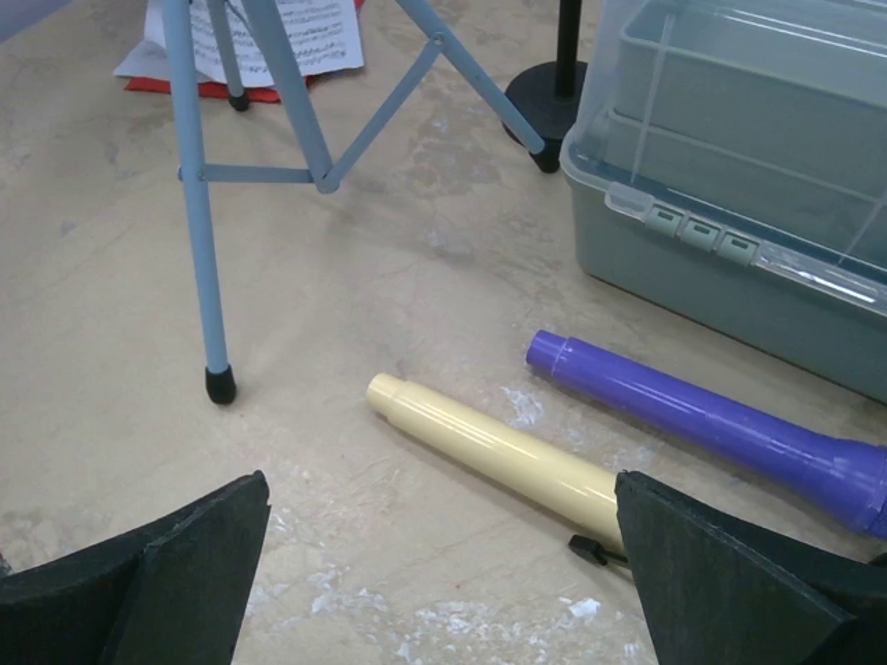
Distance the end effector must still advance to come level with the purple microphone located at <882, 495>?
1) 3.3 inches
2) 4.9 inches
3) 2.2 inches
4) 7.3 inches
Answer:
1
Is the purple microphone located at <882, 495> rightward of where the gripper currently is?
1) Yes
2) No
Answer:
1
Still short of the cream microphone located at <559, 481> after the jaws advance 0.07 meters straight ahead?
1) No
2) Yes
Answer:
2
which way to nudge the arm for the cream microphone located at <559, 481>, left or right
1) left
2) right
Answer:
2
